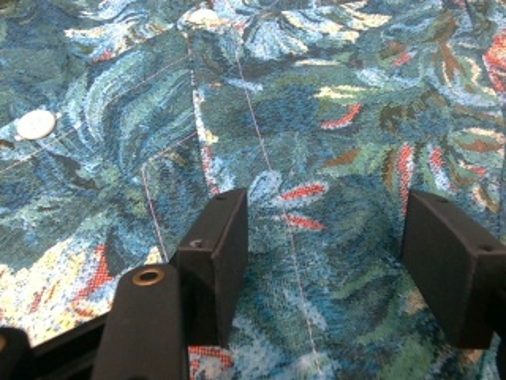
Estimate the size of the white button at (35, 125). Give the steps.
Actual size ≈ 1.4 cm
Opposite edges: (15, 125), (54, 125)
Apparent size = 54 - 15 = 39 px
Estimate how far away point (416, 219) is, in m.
0.086
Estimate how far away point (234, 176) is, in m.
0.102
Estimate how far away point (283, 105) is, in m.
0.116
